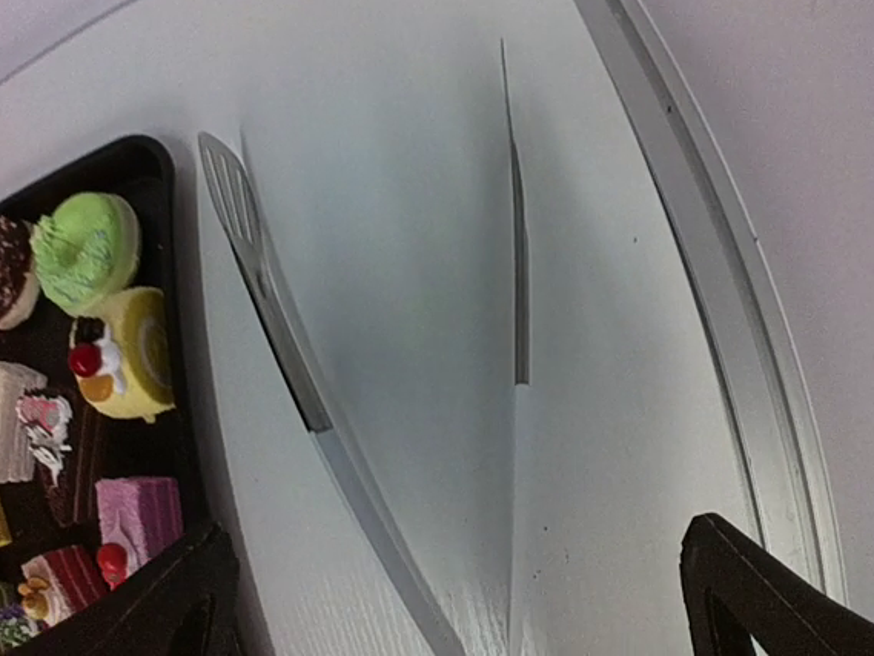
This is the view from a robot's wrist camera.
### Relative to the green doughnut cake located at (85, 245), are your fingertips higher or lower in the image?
lower

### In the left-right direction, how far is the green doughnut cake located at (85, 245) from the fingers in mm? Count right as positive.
-182

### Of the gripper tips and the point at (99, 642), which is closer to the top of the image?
the gripper tips

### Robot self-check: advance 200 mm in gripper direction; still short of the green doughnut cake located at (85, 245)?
no

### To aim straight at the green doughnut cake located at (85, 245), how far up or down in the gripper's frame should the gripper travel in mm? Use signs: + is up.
12

